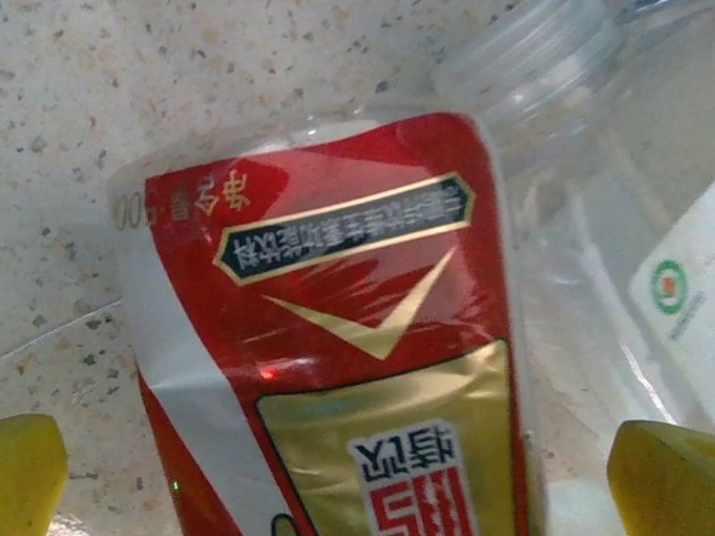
**Question:** To come at the white label near 708,290 from its side facing away from the gripper, should you approach it from its right or left, in the camera's view?
**Answer:** right

**Question:** Does a tool sliding straight from the white label near 708,290 to the white cap near 529,59 move toward the image's left edge?
**Answer:** yes

**Question:** If the image is read out row by row starting from the top, is the white cap near 529,59 reached before the white label near 708,290?
**Answer:** yes

